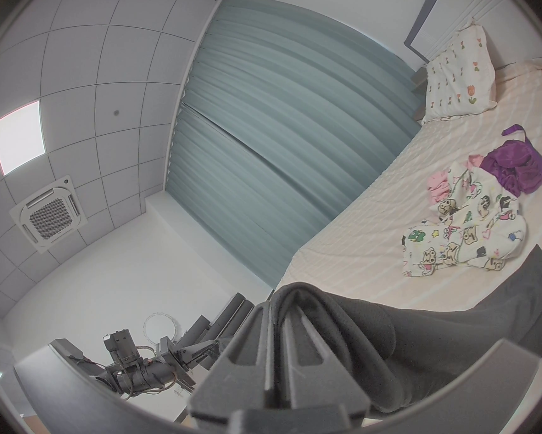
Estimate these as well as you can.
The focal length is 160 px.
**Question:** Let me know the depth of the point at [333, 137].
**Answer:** About 1349 mm

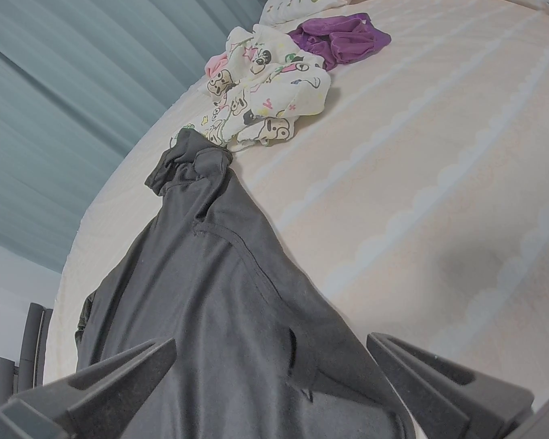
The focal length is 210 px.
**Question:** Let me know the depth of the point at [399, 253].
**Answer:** About 127 mm

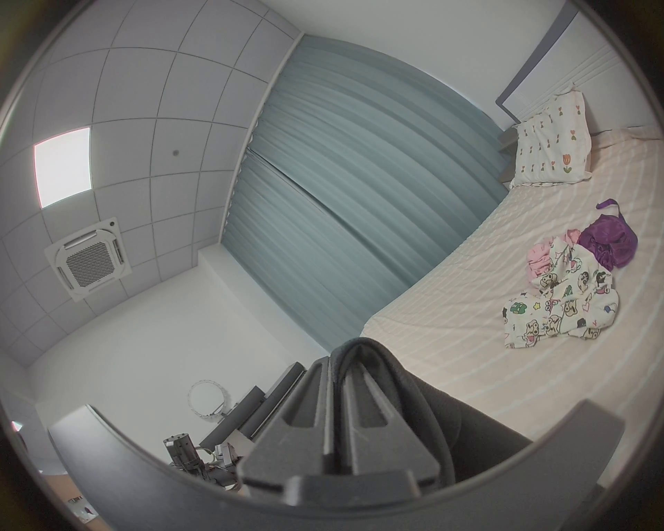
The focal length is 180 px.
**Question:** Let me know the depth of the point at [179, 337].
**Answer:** About 1942 mm

